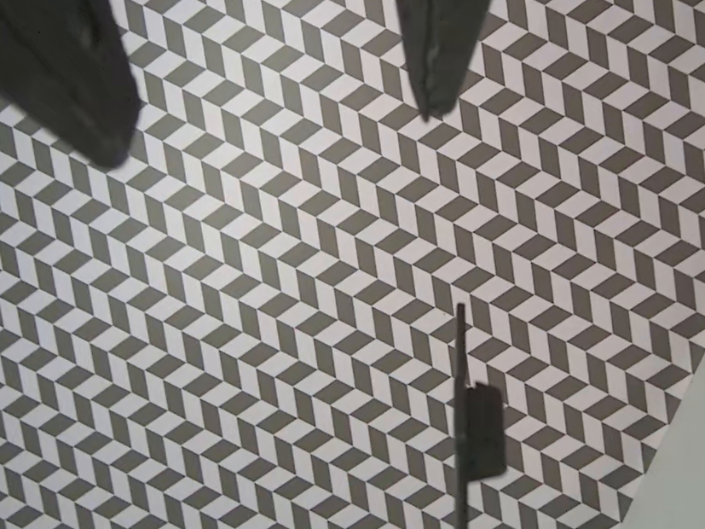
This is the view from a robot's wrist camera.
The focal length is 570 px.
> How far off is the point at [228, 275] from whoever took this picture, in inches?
It's roughly 22.3 inches from the lens.
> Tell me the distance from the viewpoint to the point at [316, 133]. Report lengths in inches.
Maybe 20.9 inches.
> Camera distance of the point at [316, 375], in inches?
Approximately 22.3 inches.
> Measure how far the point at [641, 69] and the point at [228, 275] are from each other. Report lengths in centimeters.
Close to 42.0 centimeters.
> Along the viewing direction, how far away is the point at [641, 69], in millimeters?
Approximately 474 millimeters.
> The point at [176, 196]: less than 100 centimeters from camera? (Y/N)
Y
